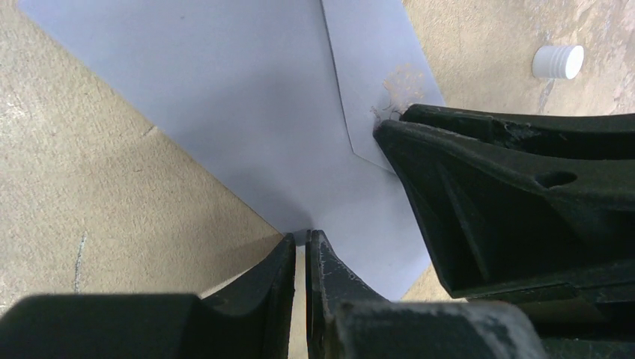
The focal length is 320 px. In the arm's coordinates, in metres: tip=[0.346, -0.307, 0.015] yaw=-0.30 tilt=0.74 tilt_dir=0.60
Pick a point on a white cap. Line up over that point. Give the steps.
White cap: at (558, 60)
Spot straight below the gripper: (301, 231)
Error right in the picture ≈ 0.170 m
Error up in the picture ≈ 0.084 m
Picture right, in the arm's axes = (cos(yaw), sin(yaw)) = (cos(-0.30), sin(-0.30)) = (0.955, -0.296)
Picture up, in the arm's axes = (-sin(yaw), cos(yaw)) = (0.296, 0.955)
Move = error right · picture right + error up · picture up = 0.170 · (0.955, -0.296) + 0.084 · (0.296, 0.955) = (0.187, 0.030) m
Goal = tip + move = (0.346, -0.307) + (0.187, 0.030) = (0.533, -0.277) m
Length of the move = √(0.187² + 0.030²) = 0.189 m
Lined up to begin with (within 0.02 m)? 0.189 ≥ 0.02, so no
